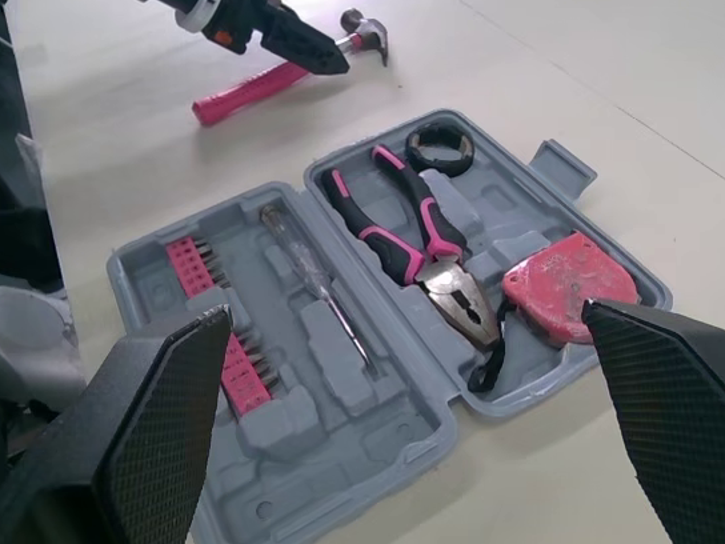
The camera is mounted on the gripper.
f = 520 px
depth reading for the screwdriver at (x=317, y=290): 28.9cm.
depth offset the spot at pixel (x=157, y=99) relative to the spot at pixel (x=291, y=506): 21.5cm.
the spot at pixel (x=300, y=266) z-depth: 30.0cm.
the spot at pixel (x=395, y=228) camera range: 31.7cm.
